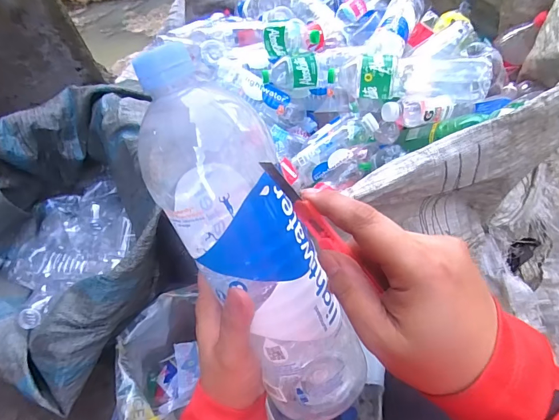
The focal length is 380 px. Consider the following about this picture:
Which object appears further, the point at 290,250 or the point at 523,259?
the point at 523,259

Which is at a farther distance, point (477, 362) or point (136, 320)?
point (136, 320)

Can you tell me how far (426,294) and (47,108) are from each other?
91.1 centimetres

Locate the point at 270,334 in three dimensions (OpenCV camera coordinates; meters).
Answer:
(-0.006, 0.082, 0.251)

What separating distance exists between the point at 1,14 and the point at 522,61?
1.535 metres

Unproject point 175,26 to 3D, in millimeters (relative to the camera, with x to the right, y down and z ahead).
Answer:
(-322, -568, 1176)

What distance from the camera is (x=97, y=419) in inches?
30.88

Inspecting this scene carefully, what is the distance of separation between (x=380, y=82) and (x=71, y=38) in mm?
1149

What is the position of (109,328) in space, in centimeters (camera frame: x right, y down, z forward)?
(-26.8, 18.7, 59.7)

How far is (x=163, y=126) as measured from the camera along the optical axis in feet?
0.736

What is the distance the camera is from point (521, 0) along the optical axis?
84.4 cm

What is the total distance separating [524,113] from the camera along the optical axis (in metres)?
0.528

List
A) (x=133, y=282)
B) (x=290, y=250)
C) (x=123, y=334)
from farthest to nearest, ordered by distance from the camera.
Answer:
(x=123, y=334)
(x=133, y=282)
(x=290, y=250)

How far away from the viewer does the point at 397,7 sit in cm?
86.2

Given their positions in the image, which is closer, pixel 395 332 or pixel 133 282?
pixel 395 332

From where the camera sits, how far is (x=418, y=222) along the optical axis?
726 mm

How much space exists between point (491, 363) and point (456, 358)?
0.021 m

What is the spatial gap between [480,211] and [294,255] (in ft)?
2.025

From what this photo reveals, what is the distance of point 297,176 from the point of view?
2.665 ft

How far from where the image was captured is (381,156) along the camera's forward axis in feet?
2.646

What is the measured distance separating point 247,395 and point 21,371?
1.743 feet

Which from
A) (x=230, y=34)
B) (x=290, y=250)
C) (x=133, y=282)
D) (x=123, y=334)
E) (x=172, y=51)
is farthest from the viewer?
(x=230, y=34)

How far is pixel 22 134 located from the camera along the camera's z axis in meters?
0.816
